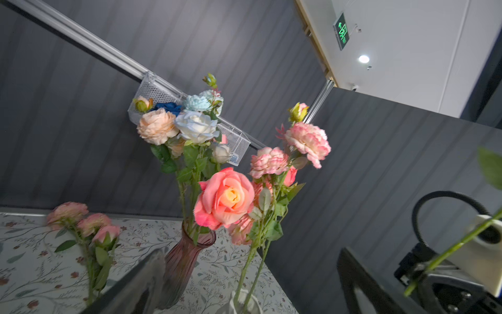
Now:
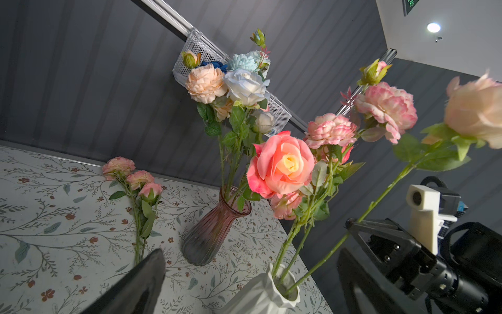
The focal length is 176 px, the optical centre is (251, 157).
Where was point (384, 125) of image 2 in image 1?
[306, 155]
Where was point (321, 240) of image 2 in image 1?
[292, 257]
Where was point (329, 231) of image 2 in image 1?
[299, 246]
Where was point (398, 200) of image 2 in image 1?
[351, 208]
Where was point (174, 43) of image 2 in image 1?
[129, 85]
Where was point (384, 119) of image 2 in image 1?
[305, 150]
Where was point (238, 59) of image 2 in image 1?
[191, 100]
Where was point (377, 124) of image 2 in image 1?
[301, 154]
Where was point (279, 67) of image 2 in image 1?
[236, 98]
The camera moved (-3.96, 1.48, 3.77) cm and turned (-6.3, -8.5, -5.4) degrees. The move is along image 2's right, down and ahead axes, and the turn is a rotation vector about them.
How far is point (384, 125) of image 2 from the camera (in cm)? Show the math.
In image 1: (306, 155)
Lens distortion: small
Corrected for the turn = (306, 155) rotated by (6.3, 8.5, 5.4) degrees = (338, 142)
Parallax in x = 338 - 384 = -46 px
Pixels from centre = 338 - 251 = 87 px
Depth = (focal length × move right - pixels from centre × move ahead) / parallax = (176 × (-3.96) - 87 × 3.77) / (-46) = (-696.96 - 327.99) / (-46) = -1024.95 / (-46) = 22.3 cm
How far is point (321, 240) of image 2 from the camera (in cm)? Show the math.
In image 1: (292, 257)
Lens distortion: small, but non-square pixels can throw off triangulation
Estimated depth ≈ 84.6 cm
